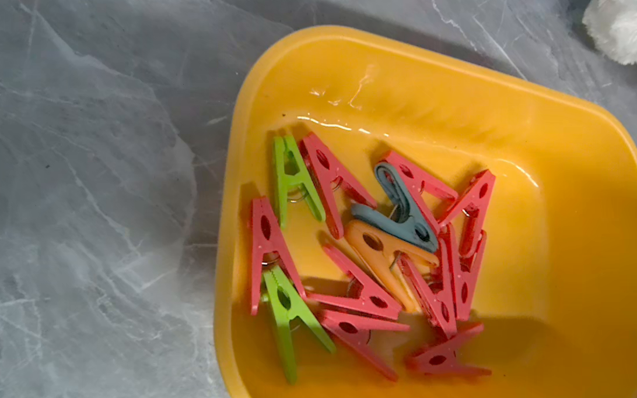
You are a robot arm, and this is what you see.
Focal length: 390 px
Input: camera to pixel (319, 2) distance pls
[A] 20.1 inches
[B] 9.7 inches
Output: [B] 9.7 inches
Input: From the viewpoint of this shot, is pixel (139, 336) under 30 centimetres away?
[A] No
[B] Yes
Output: [B] Yes
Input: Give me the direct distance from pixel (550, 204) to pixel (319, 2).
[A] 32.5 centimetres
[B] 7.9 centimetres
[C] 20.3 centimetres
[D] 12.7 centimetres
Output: [C] 20.3 centimetres
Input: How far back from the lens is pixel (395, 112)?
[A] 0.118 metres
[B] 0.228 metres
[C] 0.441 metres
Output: [B] 0.228 metres
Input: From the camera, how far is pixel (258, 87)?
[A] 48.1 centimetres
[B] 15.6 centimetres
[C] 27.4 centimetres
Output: [B] 15.6 centimetres
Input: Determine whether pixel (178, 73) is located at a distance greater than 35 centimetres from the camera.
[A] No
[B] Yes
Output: [A] No
